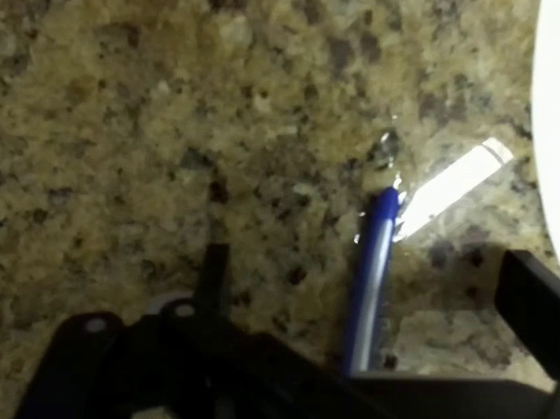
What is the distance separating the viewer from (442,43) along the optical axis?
159 mm

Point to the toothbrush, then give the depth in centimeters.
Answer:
(372, 286), 15.9 centimeters

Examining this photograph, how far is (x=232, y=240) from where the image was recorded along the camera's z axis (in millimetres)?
162

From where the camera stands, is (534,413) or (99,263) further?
(99,263)

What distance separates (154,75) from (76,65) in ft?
0.080

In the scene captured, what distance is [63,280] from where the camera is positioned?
6.35 inches

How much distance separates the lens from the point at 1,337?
0.162 metres

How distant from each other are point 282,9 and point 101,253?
3.82 inches

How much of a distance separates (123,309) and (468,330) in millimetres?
115

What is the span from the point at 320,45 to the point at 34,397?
12.4cm

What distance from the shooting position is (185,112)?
15.8 centimetres

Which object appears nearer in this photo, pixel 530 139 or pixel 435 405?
pixel 435 405

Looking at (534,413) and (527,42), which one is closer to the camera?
(534,413)

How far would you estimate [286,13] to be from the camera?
0.156 metres

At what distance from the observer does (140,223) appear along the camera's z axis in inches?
6.32

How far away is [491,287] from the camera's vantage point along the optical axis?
6.60 inches

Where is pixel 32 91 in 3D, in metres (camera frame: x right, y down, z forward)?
(-0.078, -0.037, 0.155)

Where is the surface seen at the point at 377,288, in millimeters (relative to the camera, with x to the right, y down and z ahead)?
(31, 26, 160)
